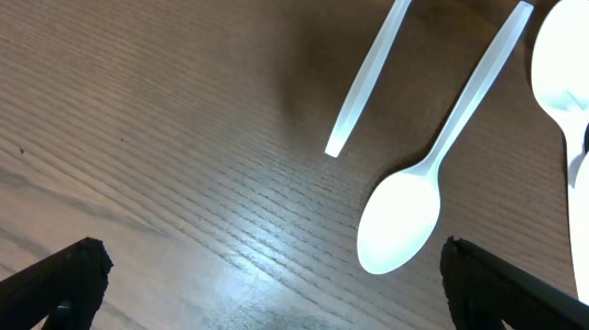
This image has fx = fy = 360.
[request] What's the sideways correction so the jaws line up with the white handle @ x=491, y=64? No need to be exact.
[reply] 0.12 metres right
[request] How far to go forward till I'm level with the white handle @ x=491, y=64? No need to be exact.
[reply] 0.12 metres
[request] Find how much the white handle @ x=491, y=64 is above or below the end effector axis, per the wrist camera. No need to be exact.
[reply] 0.02 metres up
